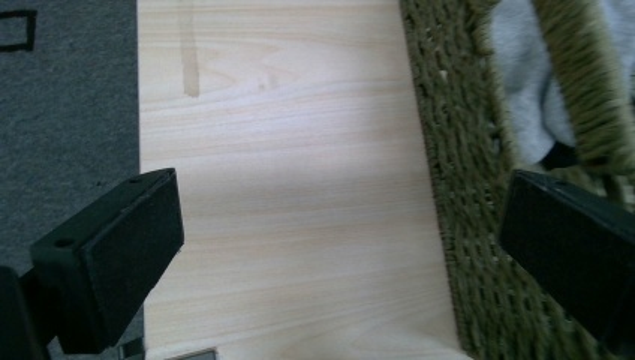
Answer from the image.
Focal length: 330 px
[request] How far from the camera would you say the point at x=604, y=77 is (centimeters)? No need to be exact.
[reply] 10 centimeters
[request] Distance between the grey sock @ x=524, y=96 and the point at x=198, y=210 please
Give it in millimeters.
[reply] 194 millimeters
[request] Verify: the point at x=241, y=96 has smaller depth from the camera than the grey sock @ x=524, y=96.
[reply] No
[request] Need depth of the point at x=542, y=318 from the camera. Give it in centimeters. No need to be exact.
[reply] 13 centimeters
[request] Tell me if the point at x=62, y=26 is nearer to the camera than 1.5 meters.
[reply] Yes
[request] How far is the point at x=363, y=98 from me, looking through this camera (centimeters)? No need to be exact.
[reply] 22 centimeters
